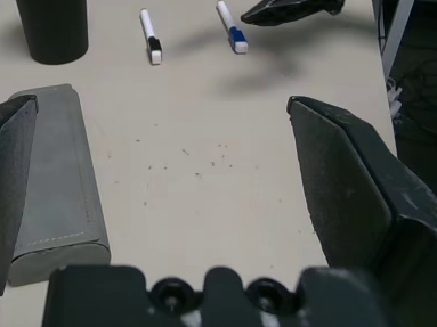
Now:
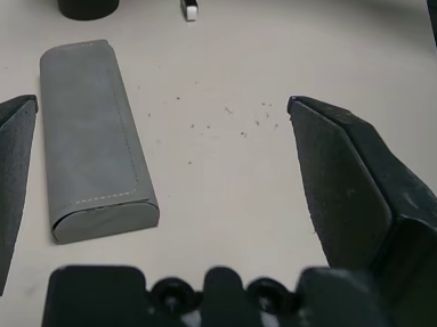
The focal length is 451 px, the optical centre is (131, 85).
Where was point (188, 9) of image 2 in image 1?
[153, 54]
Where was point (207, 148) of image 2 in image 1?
[163, 189]
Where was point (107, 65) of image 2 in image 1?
[69, 109]
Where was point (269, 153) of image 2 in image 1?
[223, 193]
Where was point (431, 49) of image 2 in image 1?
[381, 90]
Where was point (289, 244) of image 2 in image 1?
hidden
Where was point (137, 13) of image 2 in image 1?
[105, 57]
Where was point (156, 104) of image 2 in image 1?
[117, 146]
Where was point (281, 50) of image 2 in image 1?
[240, 92]
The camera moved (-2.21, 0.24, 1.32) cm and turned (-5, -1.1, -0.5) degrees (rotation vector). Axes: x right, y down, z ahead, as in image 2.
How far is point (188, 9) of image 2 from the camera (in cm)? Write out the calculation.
In image 1: (153, 54)
Lens distortion: small
With the camera's turn undone = (153, 54) rotated by (5, 1.1, 0.5) degrees = (162, 14)
Shift in x = 162 − 188 = -26 px
Pixels from centre = 162 − 131 = 31 px
Depth = (focal length × move right − pixels from centre × move ahead) ÷ shift = (451 × (-2.21) − 31 × 1.32) ÷ (-26) = (-996.71 − 40.92) ÷ (-26) = -1037.63 ÷ (-26) = 39.9 cm
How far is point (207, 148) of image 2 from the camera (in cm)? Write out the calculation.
In image 1: (163, 189)
Lens distortion: small
With the camera's turn undone = (163, 189) rotated by (5, 1.1, 0.5) degrees = (170, 149)
Shift in x = 170 − 207 = -37 px
Pixels from centre = 170 − 131 = 39 px
Depth = (focal length × move right − pixels from centre × move ahead) ÷ shift = (451 × (-2.21) − 39 × 1.32) ÷ (-37) = (-996.71 − 51.48) ÷ (-37) = -1048.19 ÷ (-37) = 28.3 cm
